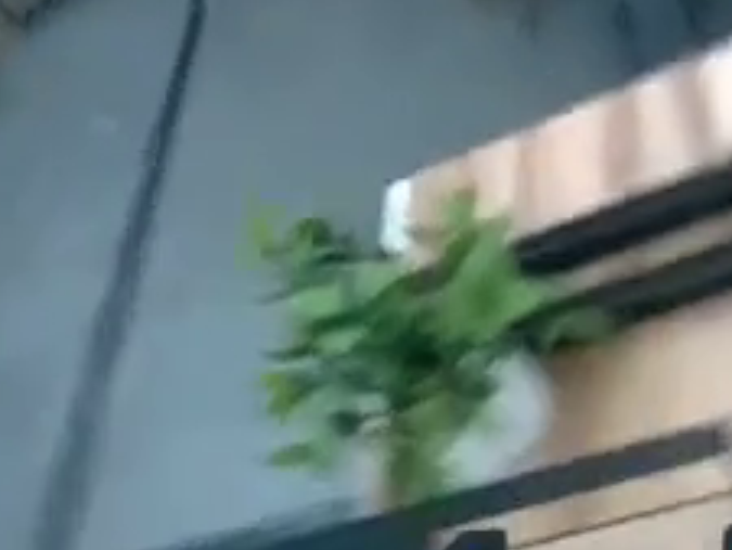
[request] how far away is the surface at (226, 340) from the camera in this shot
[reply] About 241.1 centimeters.
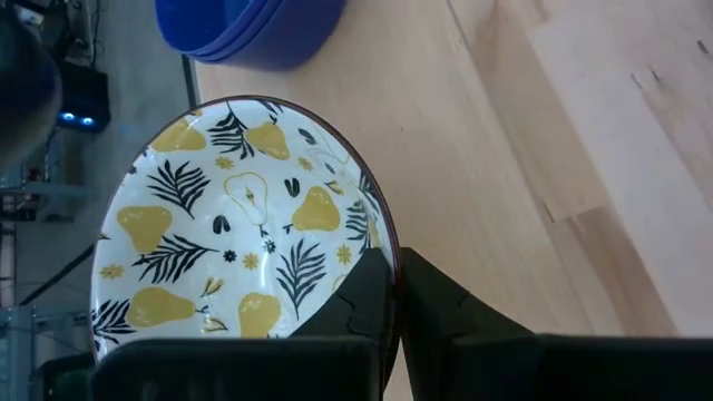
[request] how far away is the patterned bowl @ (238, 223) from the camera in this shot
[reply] About 15.0 centimeters.
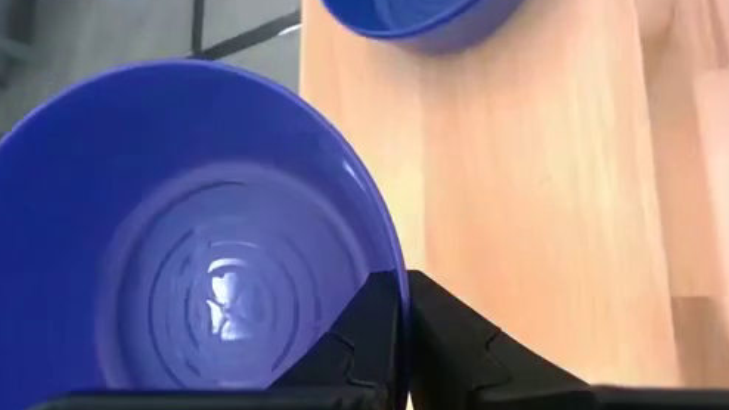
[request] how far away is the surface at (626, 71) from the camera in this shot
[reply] About 21.7 centimeters.
